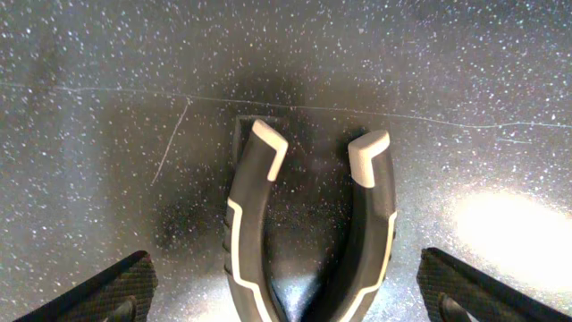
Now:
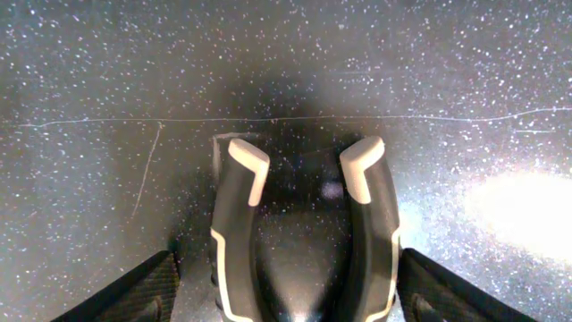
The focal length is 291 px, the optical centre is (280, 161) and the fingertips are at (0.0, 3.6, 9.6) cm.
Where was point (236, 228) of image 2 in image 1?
[252, 200]
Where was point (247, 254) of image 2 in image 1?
[260, 225]
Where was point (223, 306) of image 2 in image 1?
[233, 271]
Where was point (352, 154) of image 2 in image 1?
[362, 143]
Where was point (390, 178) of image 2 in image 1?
[391, 168]
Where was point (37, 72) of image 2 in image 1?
[79, 39]
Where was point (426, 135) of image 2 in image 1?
[424, 135]
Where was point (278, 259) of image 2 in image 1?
[282, 235]
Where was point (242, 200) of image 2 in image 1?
[261, 175]
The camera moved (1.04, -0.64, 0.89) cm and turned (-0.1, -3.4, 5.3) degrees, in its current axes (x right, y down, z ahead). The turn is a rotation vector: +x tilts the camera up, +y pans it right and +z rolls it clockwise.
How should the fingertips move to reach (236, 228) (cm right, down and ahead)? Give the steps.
Match in image 1: (252, 200)
Lens distortion: small
Corrected for the turn = (252, 200) rotated by (0.1, 3.4, -5.3) degrees = (273, 201)
Shift in x = 273 − 236 = 37 px
Pixels from centre = 273 − 280 = -7 px
Depth = (focal length × move right − pixels from centre × move ahead) / shift = (291 × 1.04 − (-7) × 0.89) / 37 = (302.64 − (-6.23)) / 37 = 308.87 / 37 = 8.3 cm
Right of the camera = (x − centre x) × depth / focal length = (236 − 280) × 8.3 / 291 = -1.3 cm
Down from the camera = (y − centre y) × depth / focal length = (228 − 161) × 8.3 / 291 = 1.9 cm
Offset = (right, down, depth) − fingertips = (-1.3, 1.9, 8.3) − (0.0, 3.6, 9.6) = (-1.3, -1.7, -1.3) cm
Between the fingers? no
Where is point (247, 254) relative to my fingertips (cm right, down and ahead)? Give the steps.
Match in image 1: (260, 225)
Lens distortion: small
Corrected for the turn = (260, 225) rotated by (0.1, 3.4, -5.3) degrees = (283, 225)
Shift in x = 283 − 247 = 36 px
Pixels from centre = 283 − 280 = 3 px
Depth = (focal length × move right − pixels from centre × move ahead) / shift = (291 × 1.04 − 3 × 0.89) / 36 = (302.64 − 2.67) / 36 = 299.97 / 36 = 8.3 cm
Right of the camera = (x − centre x) × depth / focal length = (247 − 280) × 8.3 / 291 = -0.9 cm
Down from the camera = (y − centre y) × depth / focal length = (254 − 161) × 8.3 / 291 = 2.7 cm
Offset = (right, down, depth) − fingertips = (-0.9, 2.7, 8.3) − (0.0, 3.6, 9.6) = (-0.9, -0.9, -1.3) cm
Between the fingers? maybe
